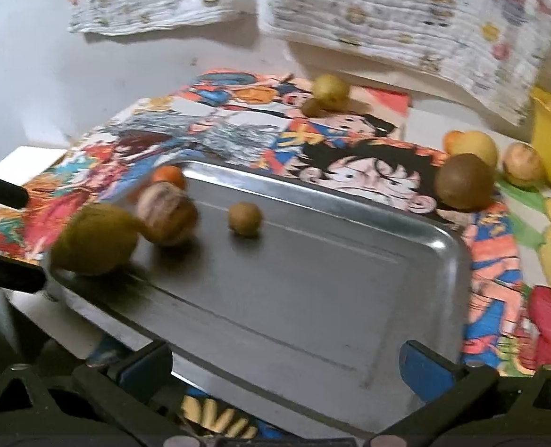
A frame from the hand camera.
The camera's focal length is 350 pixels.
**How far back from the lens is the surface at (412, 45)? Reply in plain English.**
Estimated at 44.4 cm.

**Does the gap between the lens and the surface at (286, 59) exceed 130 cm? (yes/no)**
no

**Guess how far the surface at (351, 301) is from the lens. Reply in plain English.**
It's 23.3 cm away.

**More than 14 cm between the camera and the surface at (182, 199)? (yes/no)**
yes

